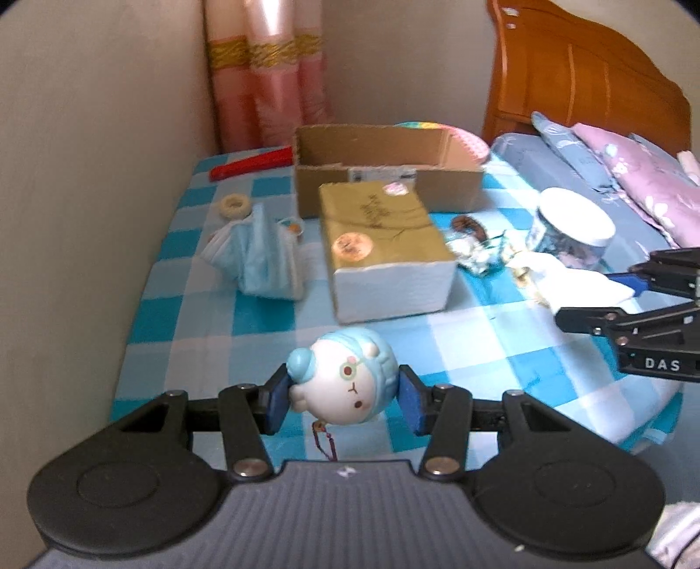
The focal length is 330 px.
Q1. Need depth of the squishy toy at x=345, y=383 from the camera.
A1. 12.4 cm

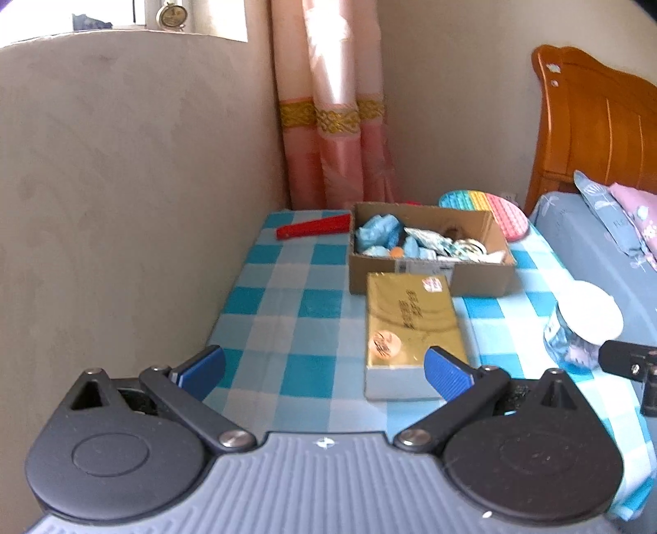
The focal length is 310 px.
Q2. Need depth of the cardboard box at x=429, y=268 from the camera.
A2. 36.8 cm

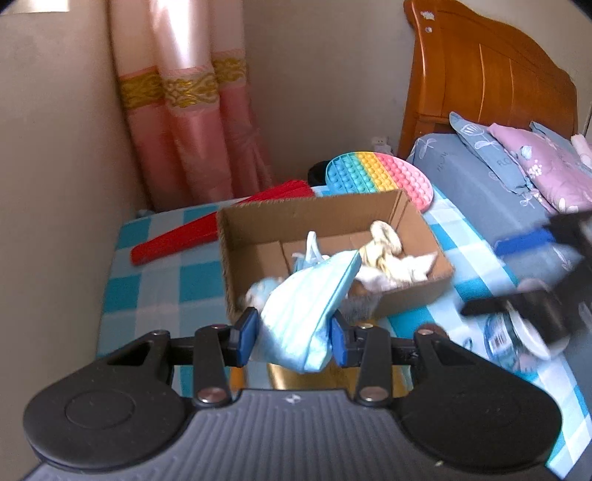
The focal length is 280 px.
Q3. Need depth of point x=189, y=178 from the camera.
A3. 47.6 cm

